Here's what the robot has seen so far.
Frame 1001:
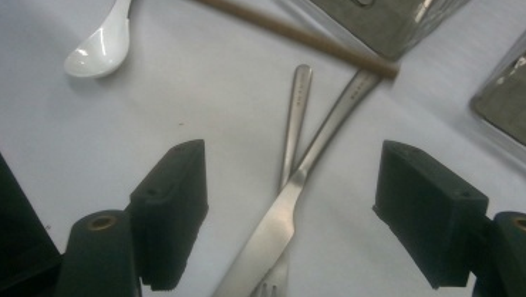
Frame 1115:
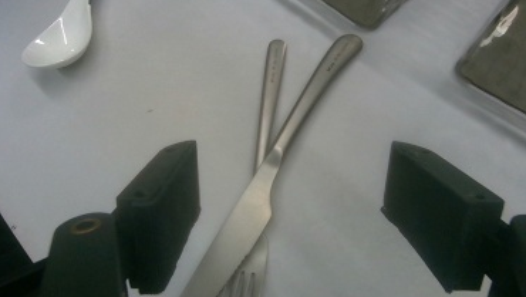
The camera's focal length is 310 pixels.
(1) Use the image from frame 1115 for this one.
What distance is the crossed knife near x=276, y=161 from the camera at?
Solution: 7.3 inches.
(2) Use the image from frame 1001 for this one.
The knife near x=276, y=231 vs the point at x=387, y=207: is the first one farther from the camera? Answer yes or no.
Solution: Yes.
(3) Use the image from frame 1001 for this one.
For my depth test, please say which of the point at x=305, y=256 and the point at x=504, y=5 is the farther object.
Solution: The point at x=504, y=5.
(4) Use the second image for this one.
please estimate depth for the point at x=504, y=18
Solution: 6.3 inches.
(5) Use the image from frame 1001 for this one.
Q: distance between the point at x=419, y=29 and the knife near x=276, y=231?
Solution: 6.7 inches.
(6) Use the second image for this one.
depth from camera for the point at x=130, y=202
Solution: 2.6 inches.
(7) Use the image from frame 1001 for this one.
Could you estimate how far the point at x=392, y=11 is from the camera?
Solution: 8.0 inches.
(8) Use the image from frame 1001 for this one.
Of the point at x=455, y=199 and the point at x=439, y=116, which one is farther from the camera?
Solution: The point at x=439, y=116.
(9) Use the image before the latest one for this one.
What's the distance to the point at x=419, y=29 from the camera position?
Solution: 8.4 inches.
